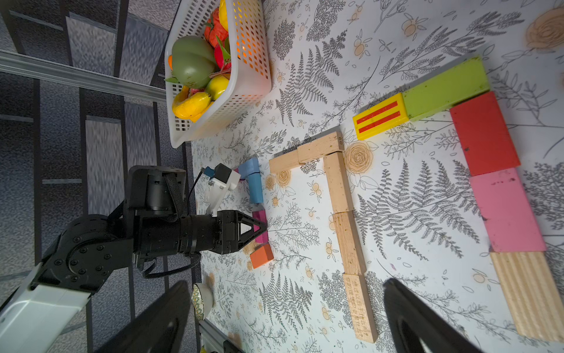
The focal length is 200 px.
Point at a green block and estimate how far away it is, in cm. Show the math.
Location: (457, 85)
Edge pixels: (438, 74), (453, 106)
Span in the image = sqrt((453 - 438)^2 + (106 - 74)^2) = 35 px
Actual span ≈ 3.2 cm
Depth = focal length * actual span / span in the image = 200 * 3.2 / 35 = 18.3 cm
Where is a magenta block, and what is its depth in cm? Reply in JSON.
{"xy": [510, 221], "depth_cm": 15.8}
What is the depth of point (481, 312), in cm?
18.1
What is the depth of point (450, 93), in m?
0.18
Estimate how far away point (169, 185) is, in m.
0.28
